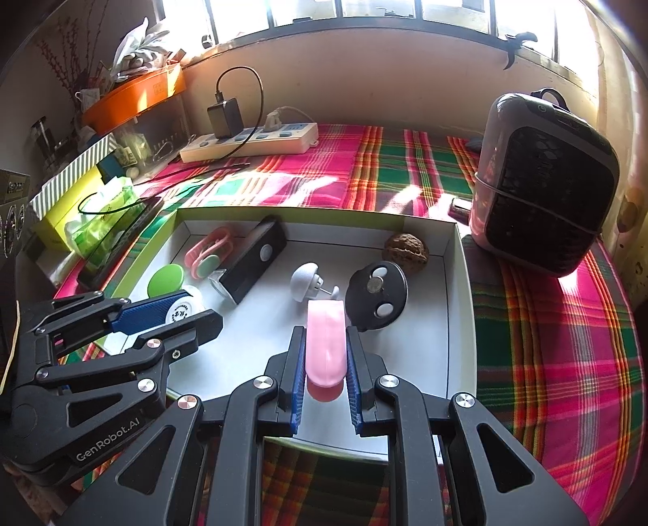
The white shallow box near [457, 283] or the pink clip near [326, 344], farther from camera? Farther: the white shallow box
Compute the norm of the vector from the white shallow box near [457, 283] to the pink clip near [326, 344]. roughly 9.3cm
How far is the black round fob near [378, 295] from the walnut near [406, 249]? They're about 3.7cm apart.
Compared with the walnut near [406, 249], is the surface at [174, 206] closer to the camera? No
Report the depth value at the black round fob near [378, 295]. Roughly 14.4cm.
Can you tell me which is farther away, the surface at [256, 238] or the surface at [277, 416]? The more distant is the surface at [256, 238].
